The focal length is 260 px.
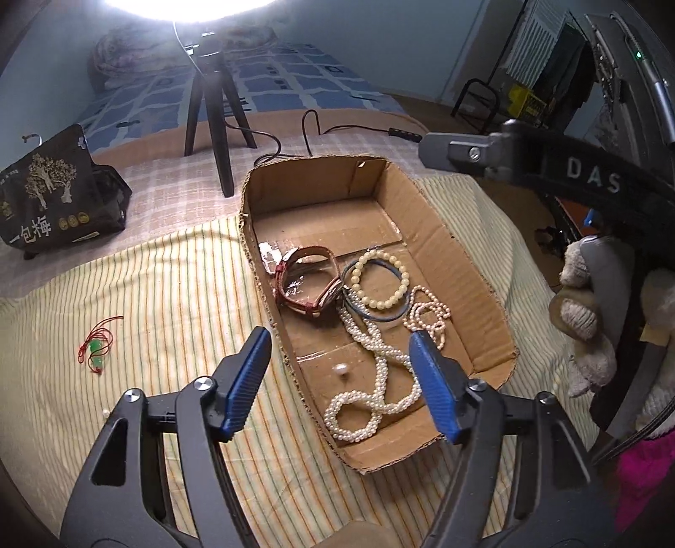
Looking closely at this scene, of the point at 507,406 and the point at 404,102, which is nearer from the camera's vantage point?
the point at 507,406

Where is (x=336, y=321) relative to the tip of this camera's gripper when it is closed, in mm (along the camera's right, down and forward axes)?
(-1, 14, 95)

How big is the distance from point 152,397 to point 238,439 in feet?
0.42

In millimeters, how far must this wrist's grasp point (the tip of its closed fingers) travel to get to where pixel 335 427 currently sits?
94

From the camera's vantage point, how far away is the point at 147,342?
181 mm

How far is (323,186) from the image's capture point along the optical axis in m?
0.28

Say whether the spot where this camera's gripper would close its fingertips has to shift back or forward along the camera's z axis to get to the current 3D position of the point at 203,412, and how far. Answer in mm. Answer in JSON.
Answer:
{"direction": "back", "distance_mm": 69}

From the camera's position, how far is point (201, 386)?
71 millimetres

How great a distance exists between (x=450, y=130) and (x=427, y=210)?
5.175 ft

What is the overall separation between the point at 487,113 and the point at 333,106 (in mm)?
2167

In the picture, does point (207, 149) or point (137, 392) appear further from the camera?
point (207, 149)

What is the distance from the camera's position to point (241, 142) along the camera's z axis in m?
0.36

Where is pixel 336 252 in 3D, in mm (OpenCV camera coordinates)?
(-1, -13, 264)

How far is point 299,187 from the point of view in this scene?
272mm

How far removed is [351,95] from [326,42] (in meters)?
1.04

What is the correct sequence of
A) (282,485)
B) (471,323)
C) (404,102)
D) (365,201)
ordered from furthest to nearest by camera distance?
(404,102), (365,201), (471,323), (282,485)

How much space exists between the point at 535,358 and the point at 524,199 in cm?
131.2

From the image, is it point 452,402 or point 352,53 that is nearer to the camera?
point 452,402

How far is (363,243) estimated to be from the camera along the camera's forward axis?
278 millimetres

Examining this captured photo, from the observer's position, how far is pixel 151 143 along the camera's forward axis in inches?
12.86

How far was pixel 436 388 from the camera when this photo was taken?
8.3cm

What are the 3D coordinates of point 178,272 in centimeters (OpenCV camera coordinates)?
(-15.6, 0.6, 22.2)

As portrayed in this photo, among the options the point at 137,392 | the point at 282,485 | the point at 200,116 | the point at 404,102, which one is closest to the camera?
the point at 137,392

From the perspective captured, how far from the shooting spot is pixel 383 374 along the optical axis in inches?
7.77

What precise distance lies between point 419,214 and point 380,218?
0.05 metres

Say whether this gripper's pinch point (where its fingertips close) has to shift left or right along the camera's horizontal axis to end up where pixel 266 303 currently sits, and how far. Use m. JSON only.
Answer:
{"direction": "left", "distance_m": 0.045}

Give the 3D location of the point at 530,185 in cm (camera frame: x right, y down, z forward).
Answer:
(6.7, -2.8, 6.9)
